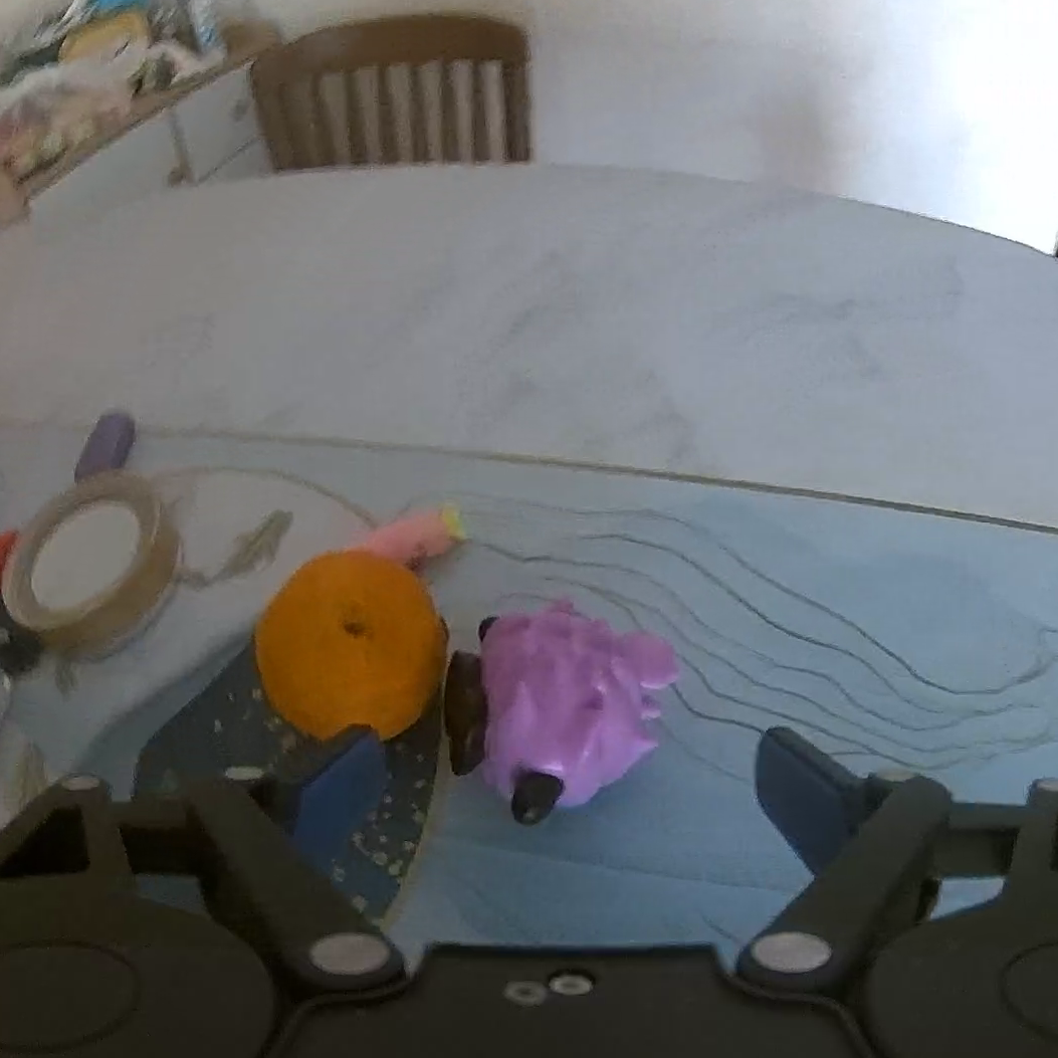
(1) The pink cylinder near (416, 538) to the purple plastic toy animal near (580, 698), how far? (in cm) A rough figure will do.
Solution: 10 centimeters
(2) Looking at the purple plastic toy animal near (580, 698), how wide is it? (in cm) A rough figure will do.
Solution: 5 centimeters
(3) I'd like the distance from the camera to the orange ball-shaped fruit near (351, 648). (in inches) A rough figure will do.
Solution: Looks like 7 inches.
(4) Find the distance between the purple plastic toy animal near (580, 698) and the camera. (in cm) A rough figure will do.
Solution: Looks like 17 centimeters.
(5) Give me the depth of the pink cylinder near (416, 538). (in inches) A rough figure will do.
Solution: Around 10 inches.
